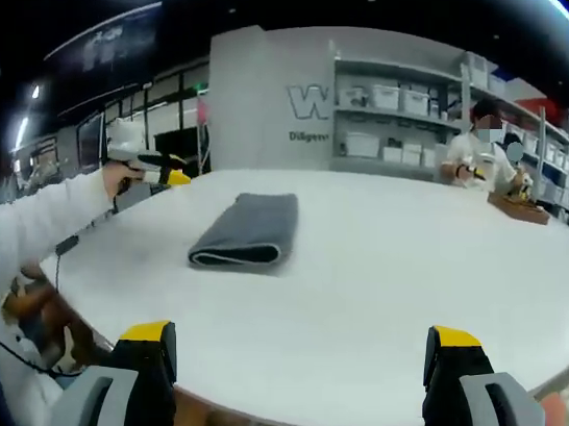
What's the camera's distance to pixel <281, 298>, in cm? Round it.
About 30 centimeters
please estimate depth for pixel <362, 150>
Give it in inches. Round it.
About 91 inches
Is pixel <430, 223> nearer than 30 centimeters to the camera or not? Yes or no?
No
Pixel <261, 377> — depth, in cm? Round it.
About 18 centimeters
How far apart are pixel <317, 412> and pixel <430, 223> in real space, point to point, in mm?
About 583 millimeters
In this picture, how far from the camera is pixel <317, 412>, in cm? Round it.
About 14 centimeters
